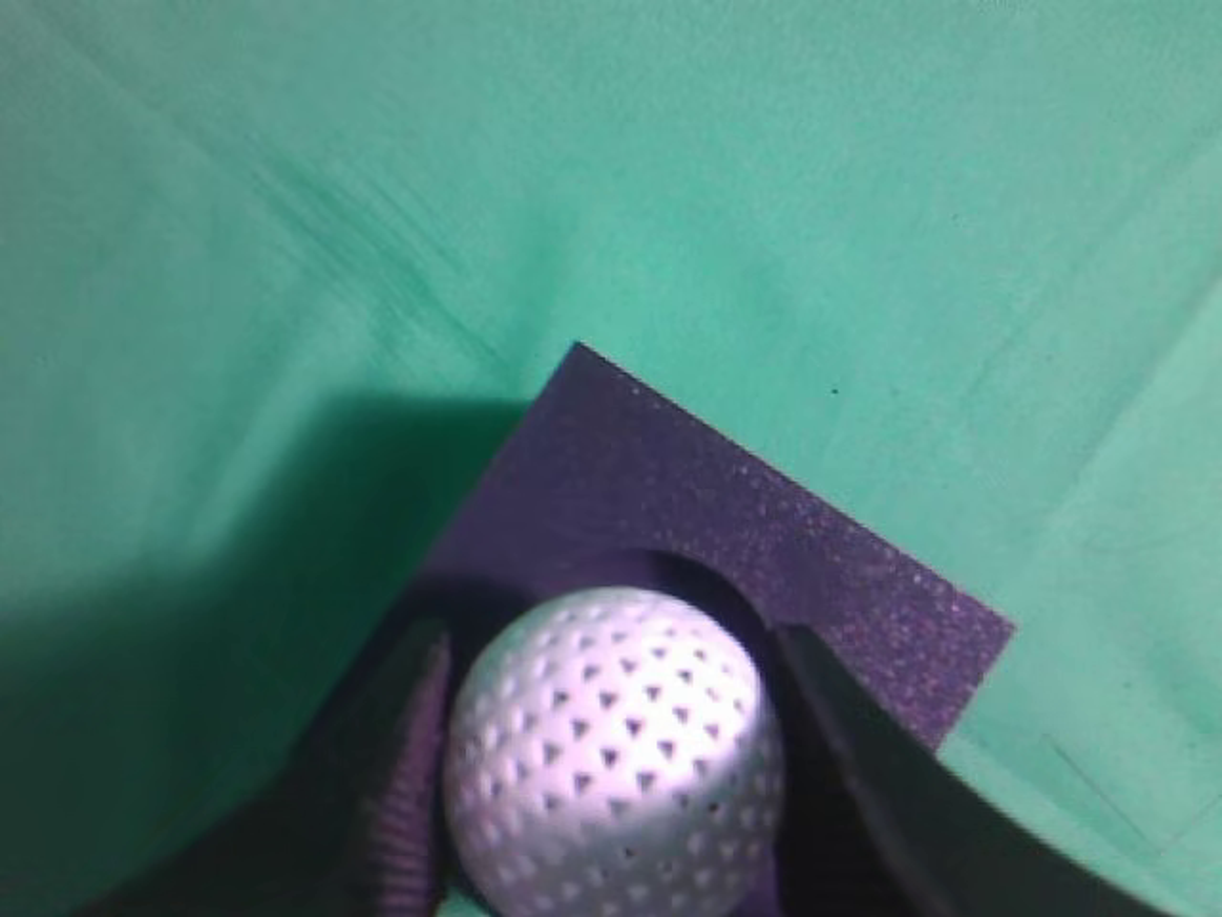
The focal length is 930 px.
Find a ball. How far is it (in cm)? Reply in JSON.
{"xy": [615, 755], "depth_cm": 9.6}
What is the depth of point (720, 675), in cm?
10.3
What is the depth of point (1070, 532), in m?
0.226
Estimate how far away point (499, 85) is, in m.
0.270
